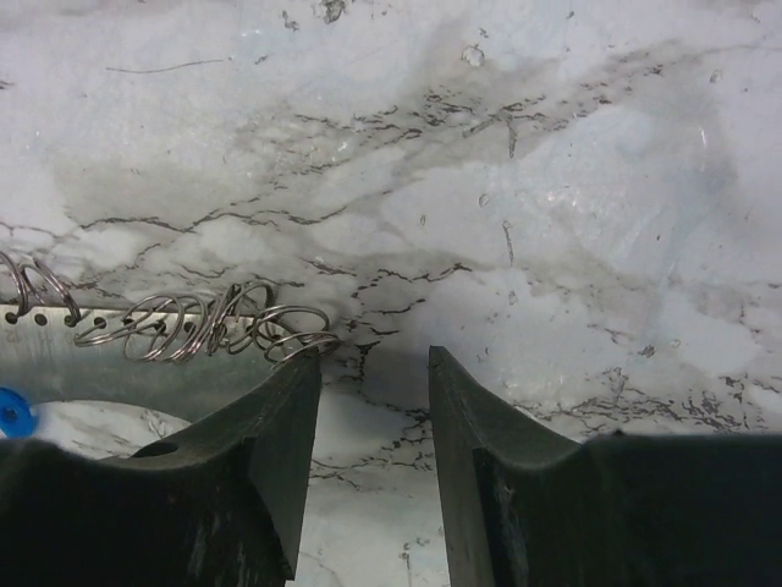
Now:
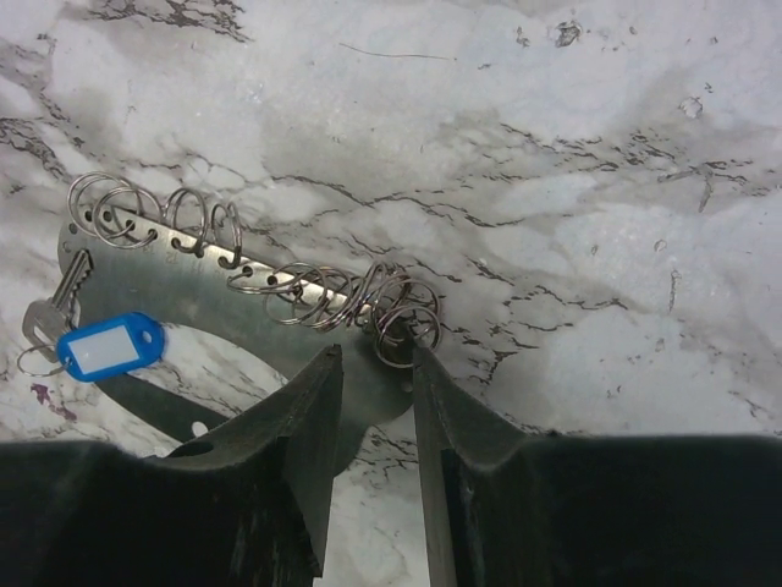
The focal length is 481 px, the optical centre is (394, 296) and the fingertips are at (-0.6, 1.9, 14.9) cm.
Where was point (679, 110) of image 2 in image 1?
[463, 61]
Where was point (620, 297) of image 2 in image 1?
[461, 261]
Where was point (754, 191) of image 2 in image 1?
[555, 125]
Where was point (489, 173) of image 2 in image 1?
[298, 168]
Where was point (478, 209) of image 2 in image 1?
[298, 208]
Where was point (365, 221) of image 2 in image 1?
[191, 248]
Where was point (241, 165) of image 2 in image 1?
[44, 221]
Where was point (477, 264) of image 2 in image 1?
[314, 264]
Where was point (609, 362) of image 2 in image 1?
[470, 327]
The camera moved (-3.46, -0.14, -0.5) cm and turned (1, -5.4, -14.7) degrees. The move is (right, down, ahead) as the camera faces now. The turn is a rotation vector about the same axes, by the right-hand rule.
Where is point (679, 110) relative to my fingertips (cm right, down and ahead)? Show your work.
Same point in image 1: (463, 61)
Lens distortion: small
Without the rotation = (463, 61) rotated by (-1, 5.4, 14.7) degrees = (567, 97)
Shift in x = 567 − 679 = -112 px
Pixels from centre = 567 − 394 = 173 px
Depth = (focal length × move right − pixels from centre × move ahead) ÷ shift = (481 × (-3.46) − 173 × (-0.5)) ÷ (-112) = (-1664.26 − (-86.5)) ÷ (-112) = -1577.76 ÷ (-112) = 14.1 cm
Right of the camera = (x − centre x) × depth ÷ focal length = (679 − 394) × 14.1 ÷ 481 = 8.4 cm
Down from the camera = (y − centre y) × depth ÷ focal length = (110 − 296) × 14.1 ÷ 481 = -5.5 cm
From the fingertips = (right, down, depth) − fingertips = (8.4, -5.5, 14.1) − (-0.6, 1.9, 14.9) = (9.0, -7.4, -0.8) cm
Between the fingers? no
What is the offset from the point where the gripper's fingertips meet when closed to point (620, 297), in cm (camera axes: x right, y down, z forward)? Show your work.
Same point in image 1: (461, 261)
Lens distortion: small
Without the rotation = (461, 261) rotated by (-1, 5.4, 14.7) degrees = (513, 293)
Shift in x = 513 − 620 = -107 px
Pixels from centre = 513 − 394 = 119 px
Depth = (focal length × move right − pixels from centre × move ahead) ÷ shift = (481 × (-3.46) − 119 × (-0.5)) ÷ (-107) = (-1664.26 − (-59.5)) ÷ (-107) = -1604.76 ÷ (-107) = 15.0 cm
Right of the camera = (x − centre x) × depth ÷ focal length = (620 − 394) × 15.0 ÷ 481 = 7.0 cm
Down from the camera = (y − centre y) × depth ÷ focal length = (297 − 296) × 15.0 ÷ 481 = 0.0 cm
From the fingertips = (right, down, depth) − fingertips = (7.0, 0.0, 15.0) − (-0.6, 1.9, 14.9) = (7.6, -1.9, 0.1) cm
Between the fingers? no
